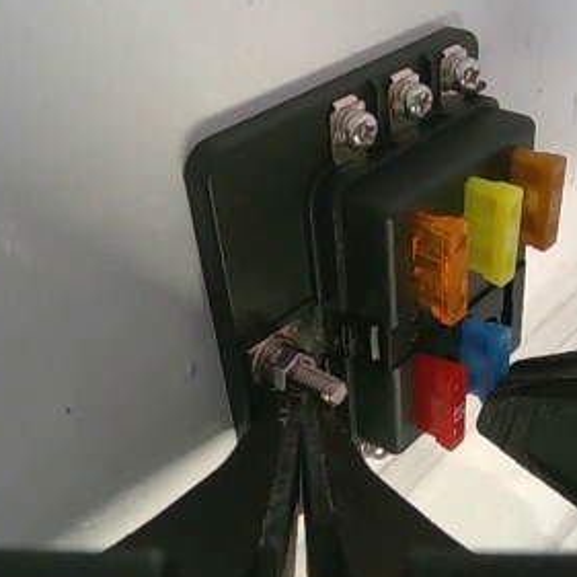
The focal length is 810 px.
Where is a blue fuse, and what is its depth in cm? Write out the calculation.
Pixel: (485, 341)
Opposite edges: (485, 323), (485, 395)
Size in the image = 395 - 323 = 72 px
Actual size ≈ 1.4 cm
Depth = focal length · actual size / size in the image = 810 · 1.4 / 72 = 15.8 cm
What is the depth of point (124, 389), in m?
0.126
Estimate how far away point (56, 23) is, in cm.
9.7
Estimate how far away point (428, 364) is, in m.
0.145
